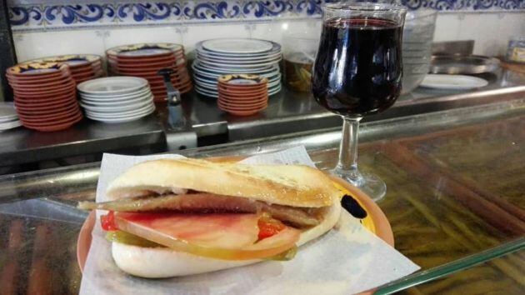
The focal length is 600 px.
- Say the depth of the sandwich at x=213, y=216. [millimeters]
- Roughly 340 mm.
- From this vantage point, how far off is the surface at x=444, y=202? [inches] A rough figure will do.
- Approximately 15 in.
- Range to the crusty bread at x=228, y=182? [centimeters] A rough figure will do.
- The camera is 34 cm from the crusty bread at x=228, y=182.
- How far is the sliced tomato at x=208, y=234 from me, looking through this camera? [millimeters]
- Looks like 326 mm.
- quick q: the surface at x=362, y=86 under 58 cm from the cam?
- yes
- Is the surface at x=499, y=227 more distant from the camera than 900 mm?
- no
